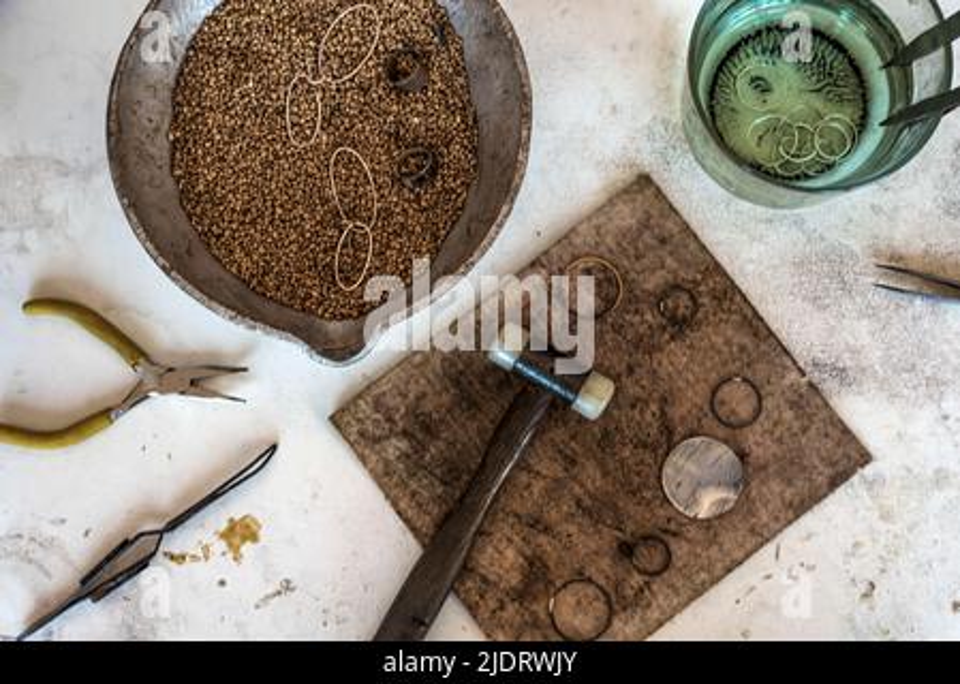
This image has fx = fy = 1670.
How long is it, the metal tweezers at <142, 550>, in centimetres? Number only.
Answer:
16.0
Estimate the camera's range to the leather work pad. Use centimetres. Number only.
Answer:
84.1
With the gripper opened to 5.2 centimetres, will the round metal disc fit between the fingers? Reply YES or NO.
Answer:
YES
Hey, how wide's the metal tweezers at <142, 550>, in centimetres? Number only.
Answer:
1.5
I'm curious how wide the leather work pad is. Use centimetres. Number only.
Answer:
18.8
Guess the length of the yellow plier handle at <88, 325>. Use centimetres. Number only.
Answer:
6.2
